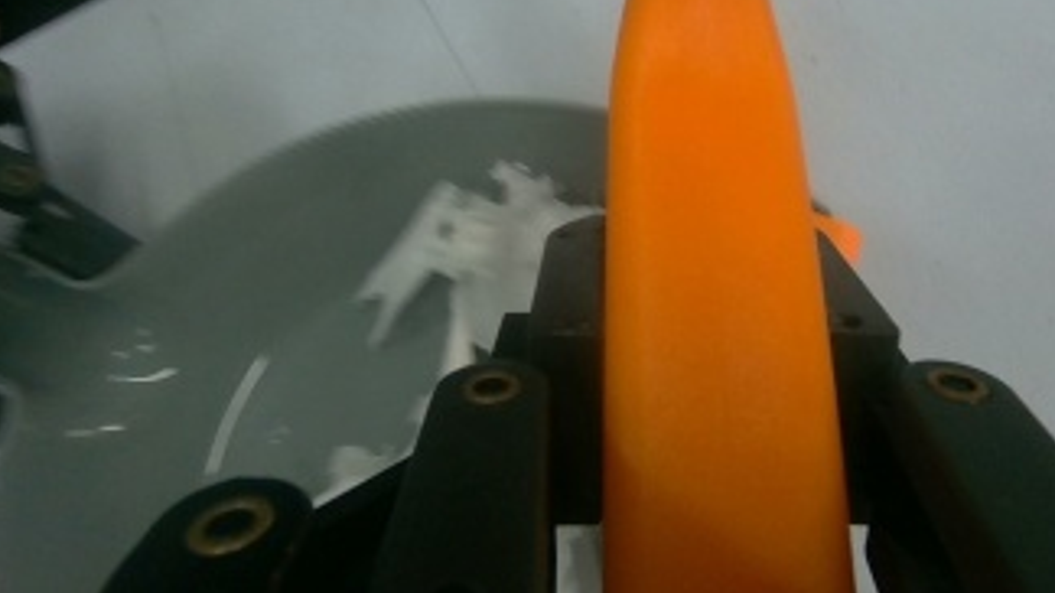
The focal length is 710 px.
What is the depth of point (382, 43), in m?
0.23
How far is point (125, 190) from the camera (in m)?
0.23
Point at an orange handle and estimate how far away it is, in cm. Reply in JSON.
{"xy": [727, 513], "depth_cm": 6.7}
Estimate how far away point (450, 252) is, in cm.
18.3
